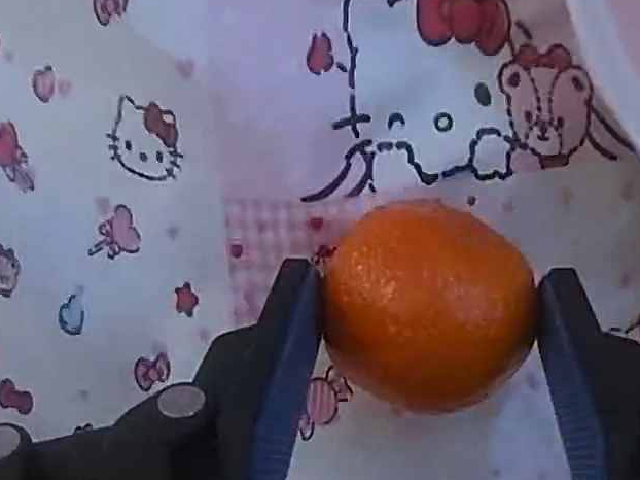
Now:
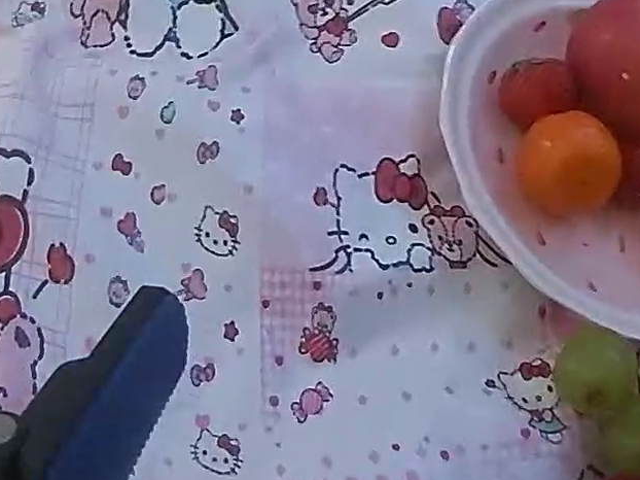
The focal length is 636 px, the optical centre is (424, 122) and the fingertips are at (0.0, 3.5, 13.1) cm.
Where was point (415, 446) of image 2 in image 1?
out of view
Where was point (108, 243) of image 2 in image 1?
out of view
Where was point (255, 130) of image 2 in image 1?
out of view
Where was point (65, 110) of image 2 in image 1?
out of view
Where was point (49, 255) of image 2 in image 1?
out of view
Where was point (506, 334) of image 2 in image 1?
[623, 264]
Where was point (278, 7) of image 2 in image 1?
out of view
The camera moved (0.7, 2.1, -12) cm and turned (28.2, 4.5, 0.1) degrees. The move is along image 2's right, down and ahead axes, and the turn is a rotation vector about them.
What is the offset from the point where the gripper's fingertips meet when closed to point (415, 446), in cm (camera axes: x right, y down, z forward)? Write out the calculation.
Match in image 1: out of view, so can't triangulate
Estimated depth ≈ 19.3 cm
Right of the camera ≈ -0.3 cm
Down from the camera ≈ 10.8 cm
From the fingertips = (right, down, depth) - fingertips = (-0.3, 10.8, 19.3) - (0.0, 3.5, 13.1) = (-0.3, 7.3, 6.2) cm
If I closed now, would that point be between the fingertips? no
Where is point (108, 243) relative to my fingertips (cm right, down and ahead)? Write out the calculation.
Match in image 1: out of view, so can't triangulate
Estimated depth ≈ 20.7 cm
Right of the camera ≈ -11.5 cm
Down from the camera ≈ 4.4 cm
From the fingertips = (right, down, depth) - fingertips = (-11.5, 4.4, 20.7) - (0.0, 3.5, 13.1) = (-11.5, 0.9, 7.6) cm
If I closed now, would that point be between the fingertips? no
